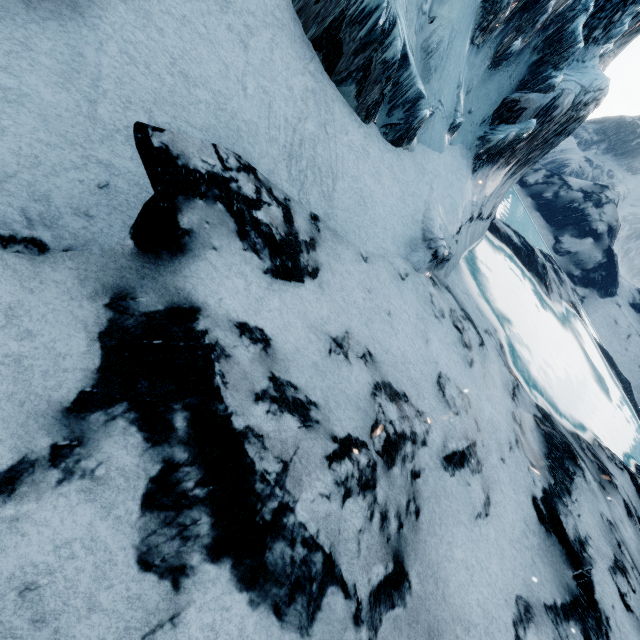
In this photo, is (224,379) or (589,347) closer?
(224,379)

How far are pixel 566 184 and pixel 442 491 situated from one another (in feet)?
134

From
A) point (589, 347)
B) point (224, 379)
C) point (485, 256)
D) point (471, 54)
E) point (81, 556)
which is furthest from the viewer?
point (589, 347)

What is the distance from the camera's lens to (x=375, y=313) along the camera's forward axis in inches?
229

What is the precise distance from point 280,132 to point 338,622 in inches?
246

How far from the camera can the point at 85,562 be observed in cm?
213

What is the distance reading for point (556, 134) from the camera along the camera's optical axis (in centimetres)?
1218

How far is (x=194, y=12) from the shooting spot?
4188 millimetres

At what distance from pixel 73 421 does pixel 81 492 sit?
0.52 m

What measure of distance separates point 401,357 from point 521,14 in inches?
396

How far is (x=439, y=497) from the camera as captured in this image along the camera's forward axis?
489cm

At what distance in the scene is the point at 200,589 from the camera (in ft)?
7.92

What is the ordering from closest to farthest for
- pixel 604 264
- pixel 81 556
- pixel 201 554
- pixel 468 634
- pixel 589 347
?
pixel 81 556 → pixel 201 554 → pixel 468 634 → pixel 589 347 → pixel 604 264

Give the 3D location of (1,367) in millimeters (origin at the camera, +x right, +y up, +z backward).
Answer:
(-2372, -354, -2383)

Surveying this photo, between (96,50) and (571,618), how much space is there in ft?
35.1

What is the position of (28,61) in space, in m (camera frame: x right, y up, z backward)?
(-2.71, 2.40, -2.97)

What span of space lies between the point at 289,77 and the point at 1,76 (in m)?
3.88

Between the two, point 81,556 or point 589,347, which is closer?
point 81,556

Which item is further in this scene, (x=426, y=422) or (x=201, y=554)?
(x=426, y=422)

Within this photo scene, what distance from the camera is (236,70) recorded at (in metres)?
4.66

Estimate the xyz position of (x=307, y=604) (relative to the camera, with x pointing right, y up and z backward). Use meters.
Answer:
(-0.11, -2.51, -2.82)

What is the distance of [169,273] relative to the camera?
3402 mm

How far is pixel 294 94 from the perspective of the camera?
17.6 feet
